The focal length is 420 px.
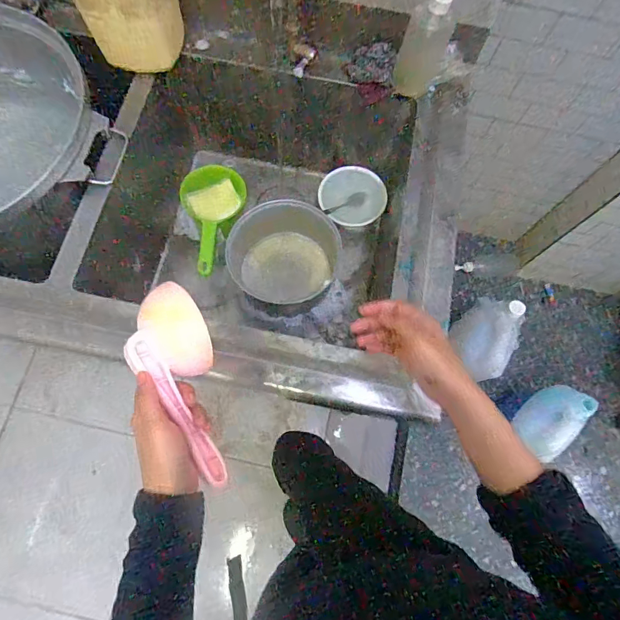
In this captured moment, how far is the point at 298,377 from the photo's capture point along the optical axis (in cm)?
59.7

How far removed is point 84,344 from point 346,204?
60.8 centimetres

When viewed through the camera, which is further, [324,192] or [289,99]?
[324,192]

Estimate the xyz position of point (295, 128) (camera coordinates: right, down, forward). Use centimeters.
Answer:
(-3.1, -39.5, 91.1)

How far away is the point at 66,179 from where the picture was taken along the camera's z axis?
0.665 metres

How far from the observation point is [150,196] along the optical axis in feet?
2.940

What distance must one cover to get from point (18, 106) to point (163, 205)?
1.110 feet

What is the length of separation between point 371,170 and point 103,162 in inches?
20.71

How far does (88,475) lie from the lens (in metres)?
0.638

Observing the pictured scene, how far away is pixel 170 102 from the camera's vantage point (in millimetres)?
865

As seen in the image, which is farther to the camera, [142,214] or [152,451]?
[142,214]

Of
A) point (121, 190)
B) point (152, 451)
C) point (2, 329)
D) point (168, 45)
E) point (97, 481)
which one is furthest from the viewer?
point (121, 190)

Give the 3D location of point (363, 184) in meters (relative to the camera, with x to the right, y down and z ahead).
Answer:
(0.117, -0.279, 0.929)

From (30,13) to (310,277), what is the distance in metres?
0.738

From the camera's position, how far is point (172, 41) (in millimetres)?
751

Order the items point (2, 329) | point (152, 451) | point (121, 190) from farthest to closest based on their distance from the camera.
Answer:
point (121, 190) > point (2, 329) > point (152, 451)

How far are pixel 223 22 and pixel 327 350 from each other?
0.646 metres

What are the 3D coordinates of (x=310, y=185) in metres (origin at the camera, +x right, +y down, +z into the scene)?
(0.001, -0.292, 0.985)

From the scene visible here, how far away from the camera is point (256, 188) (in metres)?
0.998

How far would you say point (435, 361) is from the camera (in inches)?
16.26

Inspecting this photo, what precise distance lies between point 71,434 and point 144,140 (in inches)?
23.21

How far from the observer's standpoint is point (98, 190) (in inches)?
26.64

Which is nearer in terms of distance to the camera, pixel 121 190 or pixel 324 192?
pixel 121 190
